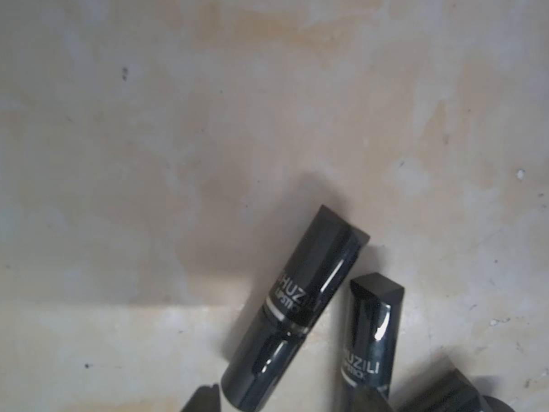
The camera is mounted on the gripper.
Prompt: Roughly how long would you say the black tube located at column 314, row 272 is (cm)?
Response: My estimate is 7.5 cm.

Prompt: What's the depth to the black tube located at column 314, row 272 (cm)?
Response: It's 10.2 cm away.

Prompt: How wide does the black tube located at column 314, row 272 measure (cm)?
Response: Roughly 1.8 cm.

